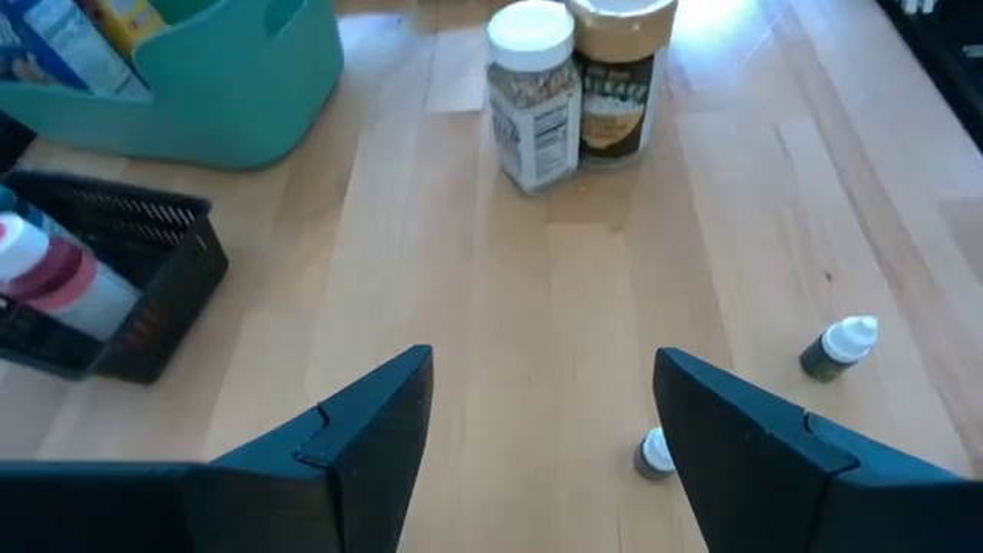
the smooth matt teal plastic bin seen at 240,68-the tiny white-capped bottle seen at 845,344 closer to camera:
tiny white-capped bottle
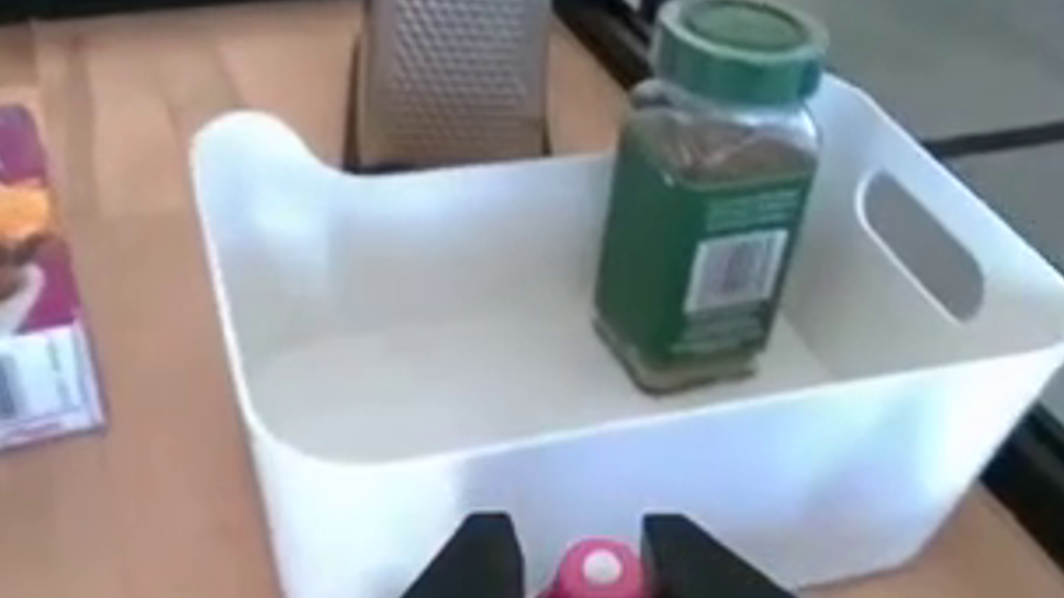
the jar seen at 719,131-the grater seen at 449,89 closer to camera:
jar
